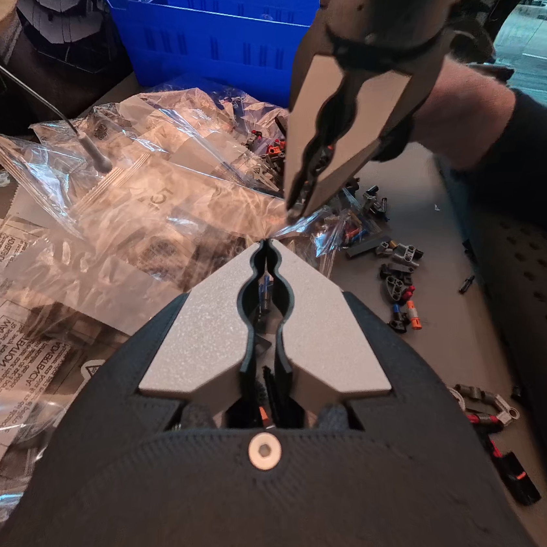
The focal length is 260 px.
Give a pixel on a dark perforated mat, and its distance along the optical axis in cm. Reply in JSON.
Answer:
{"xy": [536, 278], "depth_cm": 23.7}

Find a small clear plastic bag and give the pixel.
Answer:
[323,231]

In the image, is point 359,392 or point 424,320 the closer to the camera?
point 359,392

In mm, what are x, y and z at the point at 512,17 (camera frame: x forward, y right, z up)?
(3087, 2808, 3018)

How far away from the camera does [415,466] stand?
0.159 ft

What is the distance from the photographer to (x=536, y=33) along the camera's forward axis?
301.5cm

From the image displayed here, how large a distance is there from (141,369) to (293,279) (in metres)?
0.059

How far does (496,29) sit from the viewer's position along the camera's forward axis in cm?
148.8

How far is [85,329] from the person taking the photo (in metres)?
0.185

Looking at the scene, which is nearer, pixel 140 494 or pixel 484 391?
pixel 140 494

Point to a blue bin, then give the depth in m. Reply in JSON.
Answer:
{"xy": [212, 32], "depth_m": 0.344}

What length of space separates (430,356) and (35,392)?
28.1 cm

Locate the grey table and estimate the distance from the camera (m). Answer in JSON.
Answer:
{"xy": [445, 312], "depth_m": 0.236}

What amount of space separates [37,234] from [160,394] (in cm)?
22.3

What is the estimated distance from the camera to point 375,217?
0.968 feet

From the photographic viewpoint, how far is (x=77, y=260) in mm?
183

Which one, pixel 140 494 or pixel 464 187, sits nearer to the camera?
pixel 140 494

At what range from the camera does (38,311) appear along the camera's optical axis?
183 mm

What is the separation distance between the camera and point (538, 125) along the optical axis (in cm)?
24.1

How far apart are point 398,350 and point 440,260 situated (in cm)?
24.0

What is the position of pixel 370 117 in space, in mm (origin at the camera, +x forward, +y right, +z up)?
(161, 60, 96)
